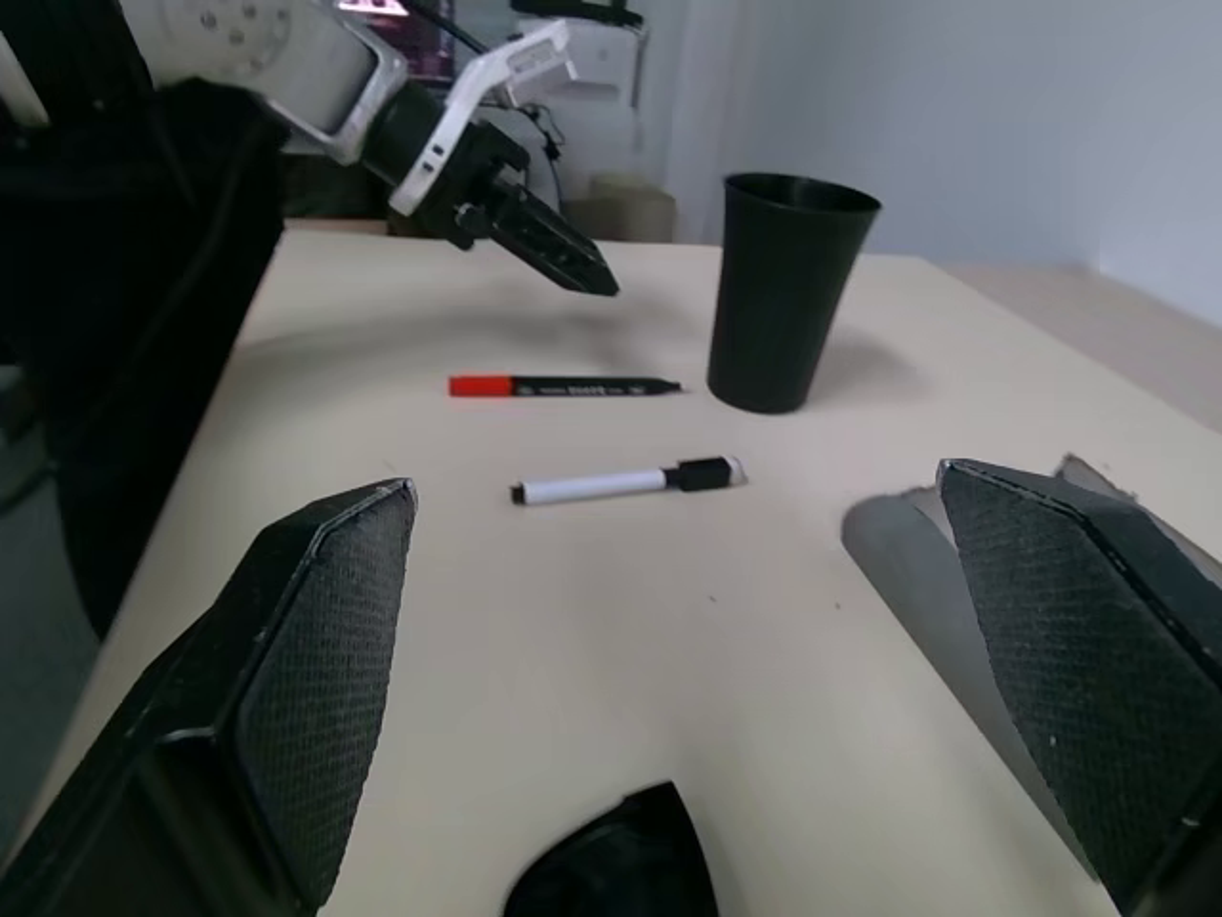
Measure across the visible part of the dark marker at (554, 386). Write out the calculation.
Real span ≈ 13.0 cm
Edge pixels: (449, 386), (680, 386)
Span in pixels = 680 - 449 = 231 px
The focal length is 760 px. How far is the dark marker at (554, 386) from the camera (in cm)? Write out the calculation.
Depth = focal length · real span / span in pixels = 760 · 13.0 / 231 = 42.8 cm
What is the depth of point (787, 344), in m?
0.41
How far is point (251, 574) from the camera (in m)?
0.07
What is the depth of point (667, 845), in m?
0.18
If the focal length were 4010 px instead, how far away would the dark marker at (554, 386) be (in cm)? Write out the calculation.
Depth = focal length · real span / span in pixels = 4010 · 13.0 / 231 = 225.7 cm
